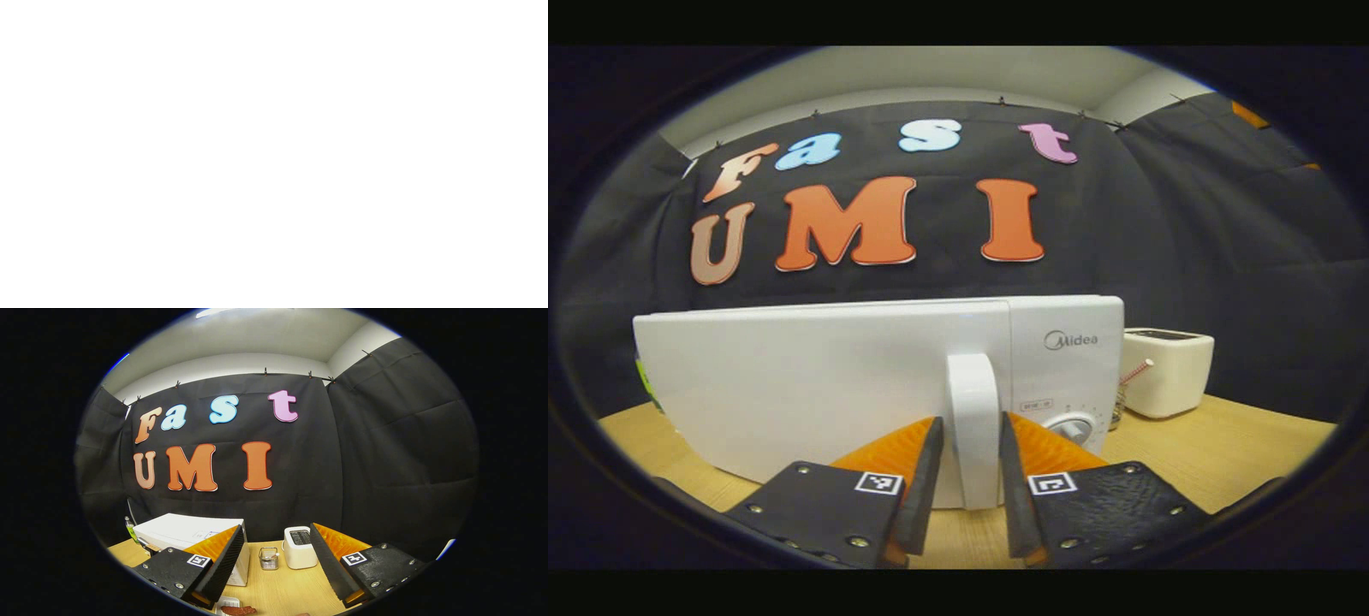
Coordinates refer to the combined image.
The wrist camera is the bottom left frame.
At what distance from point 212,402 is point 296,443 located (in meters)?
0.654

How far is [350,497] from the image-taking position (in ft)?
2.557

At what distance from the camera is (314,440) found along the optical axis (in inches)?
33.33

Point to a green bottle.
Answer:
(130,528)

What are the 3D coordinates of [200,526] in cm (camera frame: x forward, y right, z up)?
(44.4, -30.0, -27.8)

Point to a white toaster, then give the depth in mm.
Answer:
(299, 547), 389 mm

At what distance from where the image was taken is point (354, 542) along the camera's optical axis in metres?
0.087

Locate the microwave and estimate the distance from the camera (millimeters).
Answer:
(188,533), 358 millimeters

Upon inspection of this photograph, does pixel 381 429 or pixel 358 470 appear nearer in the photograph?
pixel 381 429

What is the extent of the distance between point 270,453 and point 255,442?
107mm

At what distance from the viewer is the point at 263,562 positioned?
436 mm

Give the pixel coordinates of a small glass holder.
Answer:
(268,558)

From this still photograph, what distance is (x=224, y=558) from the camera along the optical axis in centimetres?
7.9

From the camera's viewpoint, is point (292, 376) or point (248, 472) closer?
point (248, 472)

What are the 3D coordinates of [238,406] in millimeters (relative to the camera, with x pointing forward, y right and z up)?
(796, -241, 431)

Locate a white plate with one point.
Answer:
(227, 601)

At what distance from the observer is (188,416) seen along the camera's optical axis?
73.8cm

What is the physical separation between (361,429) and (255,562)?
103.8cm

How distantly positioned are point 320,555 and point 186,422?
991 mm

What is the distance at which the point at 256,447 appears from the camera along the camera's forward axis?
778mm

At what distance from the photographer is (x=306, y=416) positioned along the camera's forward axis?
33.78 inches
